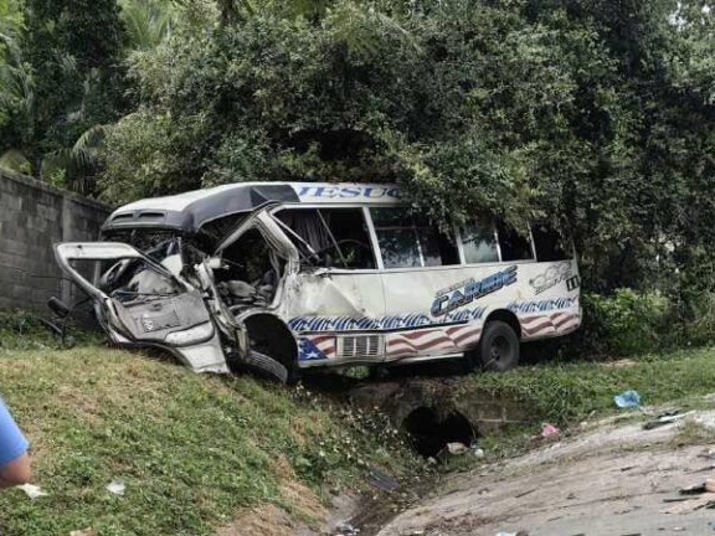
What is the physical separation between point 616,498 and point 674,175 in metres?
8.11

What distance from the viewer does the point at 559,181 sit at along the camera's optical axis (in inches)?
478

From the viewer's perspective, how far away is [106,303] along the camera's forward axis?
8120 millimetres

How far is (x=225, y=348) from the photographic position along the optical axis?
8.44m

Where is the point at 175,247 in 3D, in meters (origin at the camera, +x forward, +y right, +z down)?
(8.76, -1.81, -0.20)

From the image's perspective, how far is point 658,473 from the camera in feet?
20.1

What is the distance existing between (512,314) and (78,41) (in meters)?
10.8

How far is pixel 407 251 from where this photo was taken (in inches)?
400

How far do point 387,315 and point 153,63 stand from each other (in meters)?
5.48

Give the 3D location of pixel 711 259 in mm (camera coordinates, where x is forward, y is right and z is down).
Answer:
(13148, 5388, -122)

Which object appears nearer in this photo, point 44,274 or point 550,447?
point 550,447

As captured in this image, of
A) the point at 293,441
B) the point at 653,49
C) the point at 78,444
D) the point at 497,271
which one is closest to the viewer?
the point at 78,444

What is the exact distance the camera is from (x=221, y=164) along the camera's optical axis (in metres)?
10.8

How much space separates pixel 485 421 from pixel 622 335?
4122mm

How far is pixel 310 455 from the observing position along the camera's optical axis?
778 cm

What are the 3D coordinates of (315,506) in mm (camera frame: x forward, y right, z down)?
(6972, -331, 1904)

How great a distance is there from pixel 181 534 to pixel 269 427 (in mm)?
2331

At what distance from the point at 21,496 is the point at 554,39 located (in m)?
10.1

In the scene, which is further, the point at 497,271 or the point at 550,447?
the point at 497,271

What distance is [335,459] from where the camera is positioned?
317 inches

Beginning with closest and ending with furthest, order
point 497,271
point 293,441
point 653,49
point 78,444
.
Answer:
point 78,444 < point 293,441 < point 497,271 < point 653,49

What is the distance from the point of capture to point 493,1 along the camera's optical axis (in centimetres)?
1270
